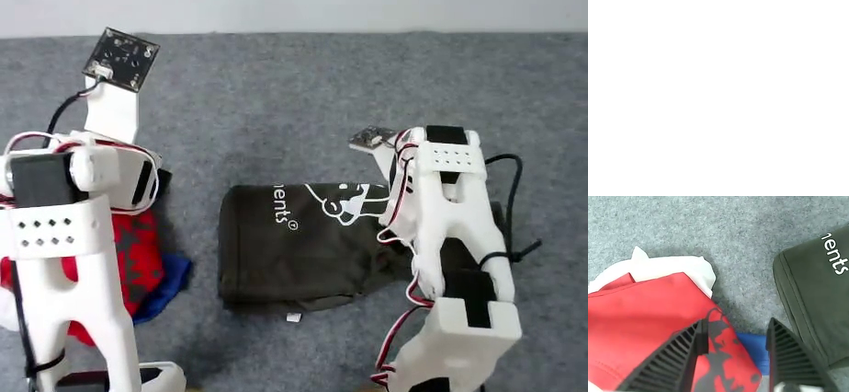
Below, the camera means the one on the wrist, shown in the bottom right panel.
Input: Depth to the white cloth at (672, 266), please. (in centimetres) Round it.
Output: 26 centimetres
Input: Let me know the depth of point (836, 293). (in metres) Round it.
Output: 0.26 metres
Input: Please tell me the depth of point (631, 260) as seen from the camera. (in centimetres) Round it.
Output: 27 centimetres
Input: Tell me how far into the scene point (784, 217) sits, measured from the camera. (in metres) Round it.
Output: 0.30 metres
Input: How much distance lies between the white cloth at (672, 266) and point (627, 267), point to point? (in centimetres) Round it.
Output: 5 centimetres
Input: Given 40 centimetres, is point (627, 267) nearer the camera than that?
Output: yes
